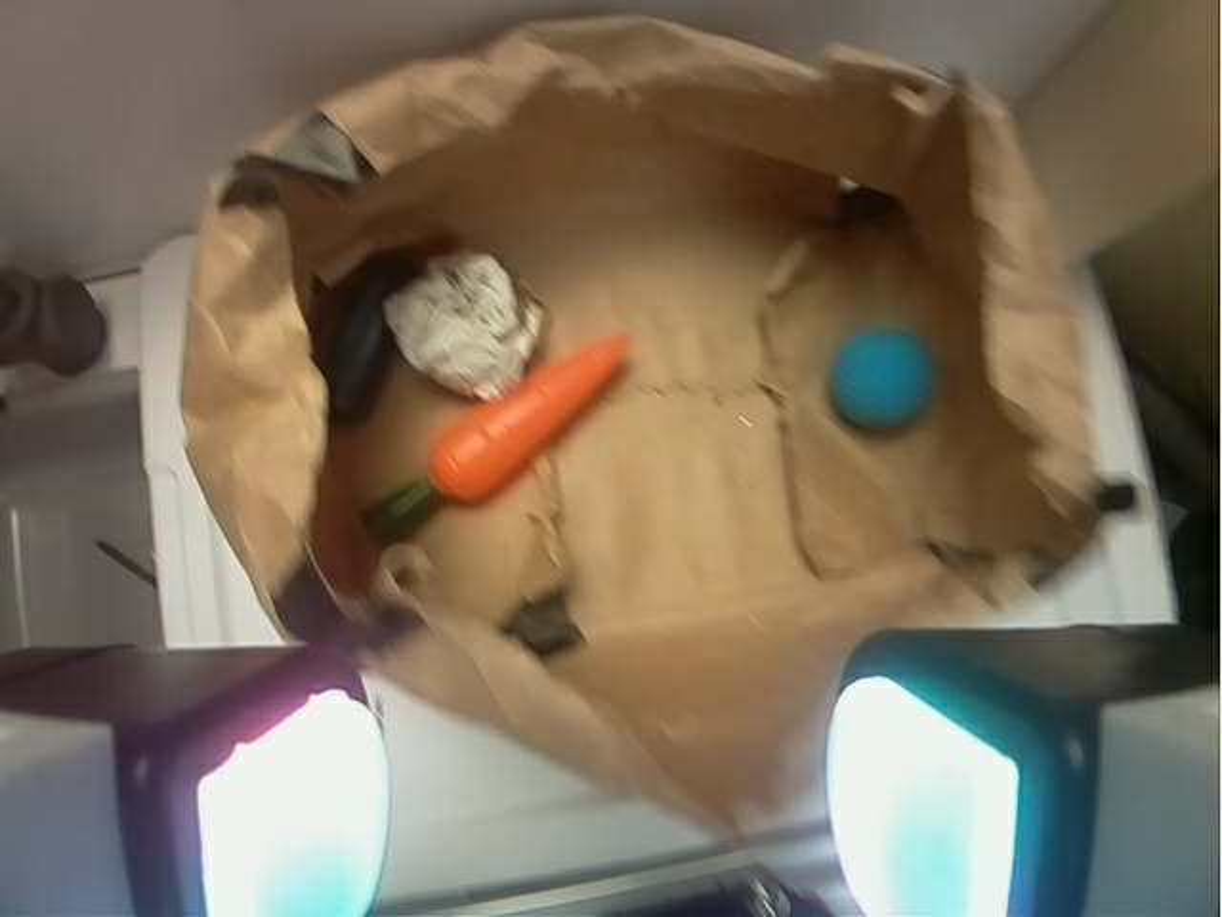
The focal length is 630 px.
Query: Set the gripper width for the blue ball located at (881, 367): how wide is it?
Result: 4 cm.
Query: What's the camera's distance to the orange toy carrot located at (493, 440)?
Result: 26 cm.
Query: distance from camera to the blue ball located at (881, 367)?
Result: 25 cm.
